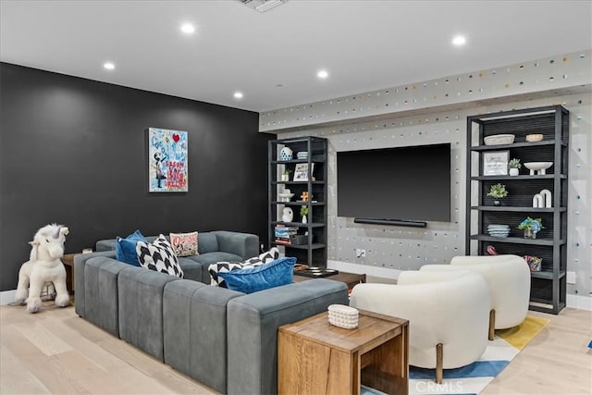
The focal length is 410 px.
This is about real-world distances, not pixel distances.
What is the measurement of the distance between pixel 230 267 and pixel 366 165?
3.70m

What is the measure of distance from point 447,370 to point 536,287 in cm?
241

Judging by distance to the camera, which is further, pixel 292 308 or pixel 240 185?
pixel 240 185

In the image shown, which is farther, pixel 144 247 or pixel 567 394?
pixel 144 247

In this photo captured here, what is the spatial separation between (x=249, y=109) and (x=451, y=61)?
354 centimetres

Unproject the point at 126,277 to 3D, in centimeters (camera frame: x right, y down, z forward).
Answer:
(-130, 61, 311)

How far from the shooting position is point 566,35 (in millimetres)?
3547

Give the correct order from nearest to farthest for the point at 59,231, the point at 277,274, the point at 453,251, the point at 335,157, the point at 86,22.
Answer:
the point at 277,274
the point at 86,22
the point at 59,231
the point at 453,251
the point at 335,157

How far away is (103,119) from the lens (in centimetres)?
512

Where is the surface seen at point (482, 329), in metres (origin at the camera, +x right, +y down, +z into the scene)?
(1.23, 0.87, 2.69)

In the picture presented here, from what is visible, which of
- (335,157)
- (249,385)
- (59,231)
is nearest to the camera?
(249,385)

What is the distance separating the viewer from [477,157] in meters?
4.91

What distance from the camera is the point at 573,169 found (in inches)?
170

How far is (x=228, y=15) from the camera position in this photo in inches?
125

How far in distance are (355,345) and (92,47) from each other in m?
3.65

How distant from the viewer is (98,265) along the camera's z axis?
3484 mm

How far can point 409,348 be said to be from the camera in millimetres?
2502

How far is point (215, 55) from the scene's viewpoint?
4.13 meters

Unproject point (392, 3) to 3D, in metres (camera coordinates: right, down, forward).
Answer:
(0.70, -1.41, 2.96)

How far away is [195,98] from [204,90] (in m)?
0.55

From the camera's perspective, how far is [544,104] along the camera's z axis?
14.7ft

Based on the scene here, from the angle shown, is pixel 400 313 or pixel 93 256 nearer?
pixel 400 313

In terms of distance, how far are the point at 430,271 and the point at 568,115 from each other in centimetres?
264
